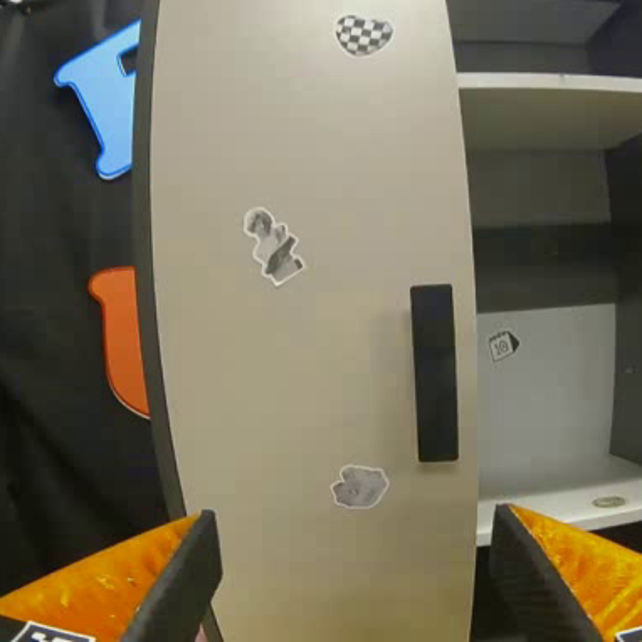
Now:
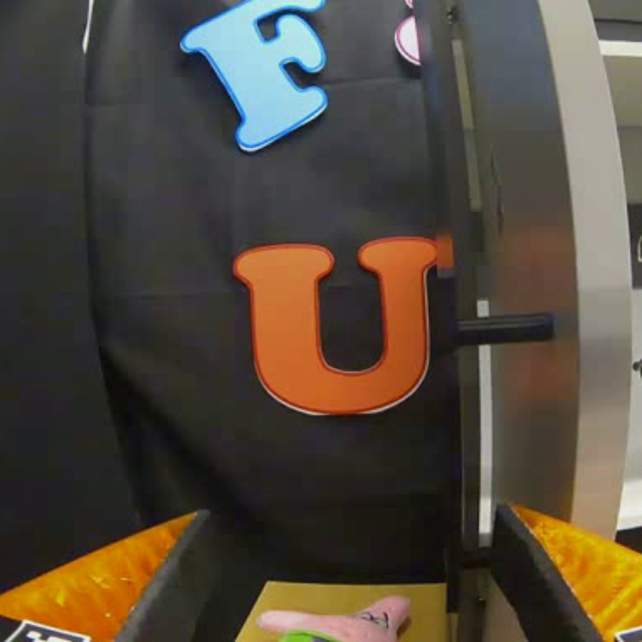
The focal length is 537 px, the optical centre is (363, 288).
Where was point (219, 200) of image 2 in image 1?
[79, 225]
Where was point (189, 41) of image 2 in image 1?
[61, 75]
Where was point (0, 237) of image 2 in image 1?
out of view
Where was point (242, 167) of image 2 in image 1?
[101, 194]
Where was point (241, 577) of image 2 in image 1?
hidden
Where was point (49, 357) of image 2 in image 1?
out of view
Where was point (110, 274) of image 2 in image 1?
out of view
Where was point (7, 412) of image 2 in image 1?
out of view
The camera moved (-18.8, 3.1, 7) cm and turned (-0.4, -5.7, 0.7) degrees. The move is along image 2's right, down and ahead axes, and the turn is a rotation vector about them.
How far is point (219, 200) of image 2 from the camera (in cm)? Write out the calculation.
In image 1: (79, 225)
Lens distortion: too large to triangulate
Depth by eye: about 82.2 cm
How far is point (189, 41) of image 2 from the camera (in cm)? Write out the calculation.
In image 1: (61, 75)
Lens distortion: too large to triangulate
Depth by eye: about 81.4 cm
